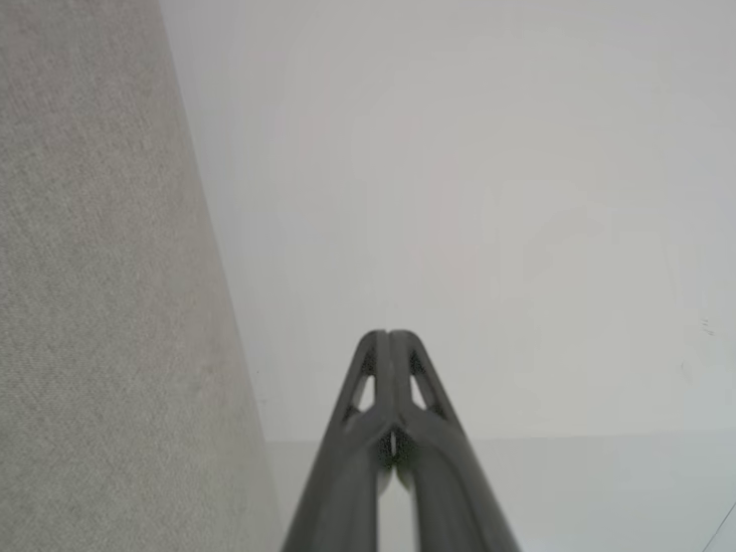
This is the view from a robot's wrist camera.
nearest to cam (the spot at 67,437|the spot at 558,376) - the spot at 67,437
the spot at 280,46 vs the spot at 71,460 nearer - the spot at 71,460
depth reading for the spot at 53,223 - 20 centimeters
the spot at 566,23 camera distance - 45 centimeters
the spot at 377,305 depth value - 63 centimeters
